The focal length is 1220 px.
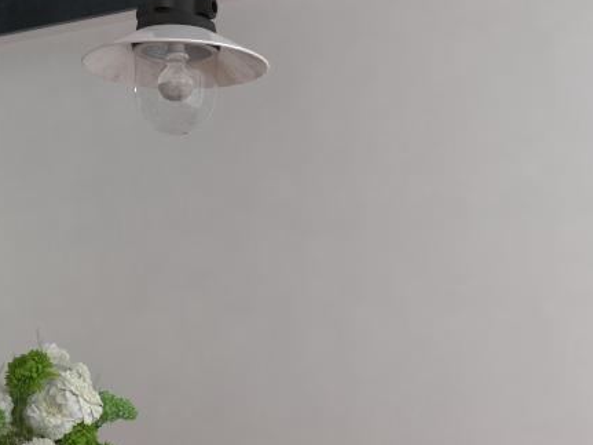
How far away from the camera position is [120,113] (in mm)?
4718

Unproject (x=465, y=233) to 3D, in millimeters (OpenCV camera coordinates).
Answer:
(542, 36, 3903)

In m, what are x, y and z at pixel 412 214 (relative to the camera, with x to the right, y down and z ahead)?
(0.38, -0.03, 4.01)

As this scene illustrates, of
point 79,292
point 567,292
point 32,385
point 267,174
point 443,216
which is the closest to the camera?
point 32,385

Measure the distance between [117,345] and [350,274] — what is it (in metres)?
1.03

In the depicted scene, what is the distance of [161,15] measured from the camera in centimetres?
239

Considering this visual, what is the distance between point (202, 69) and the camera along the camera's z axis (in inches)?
94.3

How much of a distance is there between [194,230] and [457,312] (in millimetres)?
1091

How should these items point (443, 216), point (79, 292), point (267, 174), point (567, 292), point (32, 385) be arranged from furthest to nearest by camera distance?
point (79, 292)
point (267, 174)
point (443, 216)
point (567, 292)
point (32, 385)

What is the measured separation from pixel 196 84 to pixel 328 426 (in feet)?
6.47

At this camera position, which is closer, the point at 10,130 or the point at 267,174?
the point at 267,174

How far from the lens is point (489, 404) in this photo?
12.4 feet

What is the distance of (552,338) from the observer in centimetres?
371

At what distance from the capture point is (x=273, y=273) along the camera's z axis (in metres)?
4.27

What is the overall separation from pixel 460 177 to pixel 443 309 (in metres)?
0.43

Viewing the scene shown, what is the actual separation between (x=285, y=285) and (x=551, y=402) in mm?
1032

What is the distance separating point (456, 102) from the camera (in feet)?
13.0

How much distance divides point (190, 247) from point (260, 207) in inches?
13.0

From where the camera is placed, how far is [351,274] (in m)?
4.11

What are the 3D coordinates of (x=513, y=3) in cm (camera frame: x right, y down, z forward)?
(69, -69, 391)

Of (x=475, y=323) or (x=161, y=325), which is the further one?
(x=161, y=325)

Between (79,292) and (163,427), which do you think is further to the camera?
(79,292)

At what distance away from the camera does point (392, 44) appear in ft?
13.5
